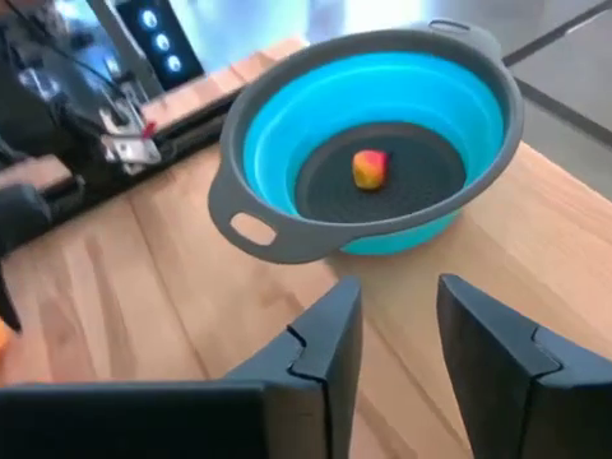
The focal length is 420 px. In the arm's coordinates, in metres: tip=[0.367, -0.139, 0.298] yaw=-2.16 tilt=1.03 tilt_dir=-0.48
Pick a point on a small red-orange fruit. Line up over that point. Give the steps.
Small red-orange fruit: pixel (370, 166)
Spot straight below the gripper: below the picture
Error right in the picture ~ -0.032 m
Error up in the picture ~ 0.182 m
Picture right, in the arm's axes = (cos(yaw), sin(yaw)) = (cos(-2.16), sin(-2.16)) = (-0.556, -0.831)
Picture up, in the arm's axes = (-sin(yaw), cos(yaw)) = (0.831, -0.556)
Move = error right * picture right + error up * picture up = -0.032 * (-0.556, -0.831) + 0.182 * (0.831, -0.556) = (0.169, -0.075) m
Goal = tip + move = (0.367, -0.139) + (0.169, -0.075) = (0.536, -0.214) m
Length of the move = sqrt(0.169**2 + (-0.075)**2) = 0.185 m
Already lined up (within 0.02 m)? 0.185 >= 0.02, so no
